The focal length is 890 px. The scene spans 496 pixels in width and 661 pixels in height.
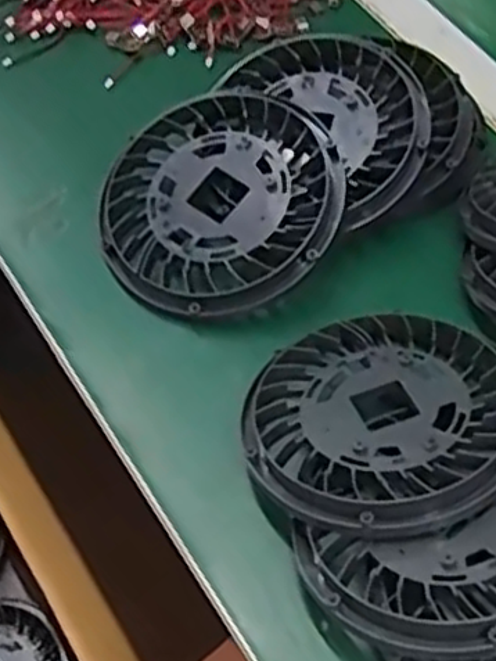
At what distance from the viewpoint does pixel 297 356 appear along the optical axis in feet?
1.46

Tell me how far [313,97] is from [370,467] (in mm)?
243

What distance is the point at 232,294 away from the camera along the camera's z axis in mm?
463

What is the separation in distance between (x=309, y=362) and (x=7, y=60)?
1.058 ft

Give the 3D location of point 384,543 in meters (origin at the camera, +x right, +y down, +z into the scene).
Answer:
(0.058, 0.090, 0.365)

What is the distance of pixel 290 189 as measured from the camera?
48.5 cm

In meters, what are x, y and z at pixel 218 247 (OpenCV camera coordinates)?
(-0.015, -0.044, 0.484)

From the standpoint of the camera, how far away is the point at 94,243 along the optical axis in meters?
0.51

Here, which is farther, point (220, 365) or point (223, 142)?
point (223, 142)

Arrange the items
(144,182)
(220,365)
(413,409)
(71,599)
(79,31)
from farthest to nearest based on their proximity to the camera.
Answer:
(71,599) > (79,31) > (144,182) > (220,365) > (413,409)

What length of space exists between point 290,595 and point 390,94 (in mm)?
288

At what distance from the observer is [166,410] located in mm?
448

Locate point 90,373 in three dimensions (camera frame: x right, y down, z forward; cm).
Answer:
(-7.8, 2.3, 45.9)

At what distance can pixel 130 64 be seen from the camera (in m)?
0.62

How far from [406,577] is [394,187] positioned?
224mm

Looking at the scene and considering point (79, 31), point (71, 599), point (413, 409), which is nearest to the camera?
point (413, 409)

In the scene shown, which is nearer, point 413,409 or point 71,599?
point 413,409

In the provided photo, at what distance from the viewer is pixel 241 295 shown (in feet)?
1.51

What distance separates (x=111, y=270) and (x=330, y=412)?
157mm

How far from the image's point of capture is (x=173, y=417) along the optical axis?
17.52 inches

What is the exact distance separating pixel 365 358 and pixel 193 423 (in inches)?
3.58

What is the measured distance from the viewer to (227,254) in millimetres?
480

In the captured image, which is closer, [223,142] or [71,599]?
[223,142]
